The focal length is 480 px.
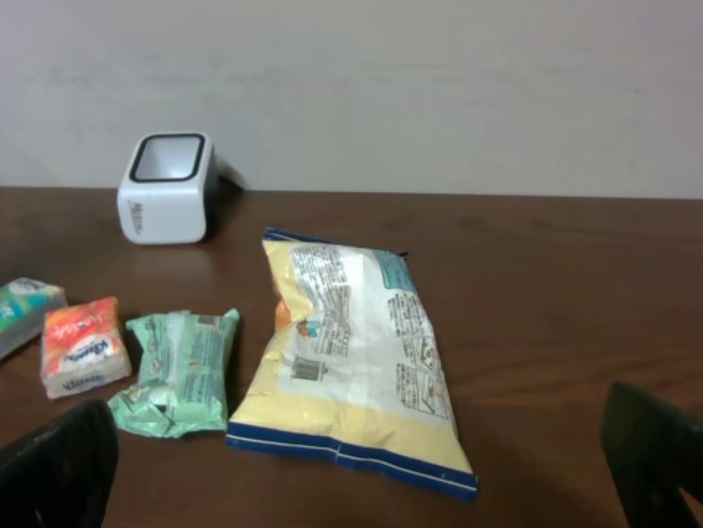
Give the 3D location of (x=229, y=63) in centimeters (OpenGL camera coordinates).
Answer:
(-14.2, 23.2, -54.7)

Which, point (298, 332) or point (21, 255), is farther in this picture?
point (21, 255)

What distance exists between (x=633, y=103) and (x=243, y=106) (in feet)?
1.48

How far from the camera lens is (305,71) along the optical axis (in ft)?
1.78

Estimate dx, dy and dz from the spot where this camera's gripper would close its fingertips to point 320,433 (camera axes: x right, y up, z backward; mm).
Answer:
(-15, -51, -144)

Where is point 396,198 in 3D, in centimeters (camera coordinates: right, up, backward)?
(5.5, 8.1, -59.4)

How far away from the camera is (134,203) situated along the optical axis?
47.4cm

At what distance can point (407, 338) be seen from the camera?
299 mm

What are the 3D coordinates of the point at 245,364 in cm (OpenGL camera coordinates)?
(-7.7, -7.3, -34.5)

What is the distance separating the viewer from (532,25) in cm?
50.0

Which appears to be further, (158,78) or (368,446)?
(158,78)

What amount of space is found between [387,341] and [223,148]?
0.41 m

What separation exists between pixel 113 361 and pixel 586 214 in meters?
0.50

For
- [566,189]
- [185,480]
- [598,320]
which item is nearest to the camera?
[185,480]

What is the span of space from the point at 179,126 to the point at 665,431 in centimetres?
61.5

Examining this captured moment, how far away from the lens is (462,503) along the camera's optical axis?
9.95 inches

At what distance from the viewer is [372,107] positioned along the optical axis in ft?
1.83

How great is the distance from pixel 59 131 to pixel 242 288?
38.4cm

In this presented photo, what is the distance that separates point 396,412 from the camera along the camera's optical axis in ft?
0.81

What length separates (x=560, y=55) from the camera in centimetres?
51.3

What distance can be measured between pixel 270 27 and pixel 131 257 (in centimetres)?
29.1

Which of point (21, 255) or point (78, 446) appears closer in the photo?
point (78, 446)

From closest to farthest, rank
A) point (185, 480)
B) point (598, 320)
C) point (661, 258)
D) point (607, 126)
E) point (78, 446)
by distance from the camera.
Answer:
point (78, 446), point (185, 480), point (598, 320), point (661, 258), point (607, 126)

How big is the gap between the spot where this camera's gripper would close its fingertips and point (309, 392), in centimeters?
15.6

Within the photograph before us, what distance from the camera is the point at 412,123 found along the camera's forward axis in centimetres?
56.5

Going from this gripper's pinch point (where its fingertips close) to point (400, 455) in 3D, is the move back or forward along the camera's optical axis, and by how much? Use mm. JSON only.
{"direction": "forward", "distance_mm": 145}

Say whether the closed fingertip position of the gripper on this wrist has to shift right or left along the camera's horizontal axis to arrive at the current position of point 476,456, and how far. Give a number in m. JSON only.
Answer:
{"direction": "right", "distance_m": 0.074}
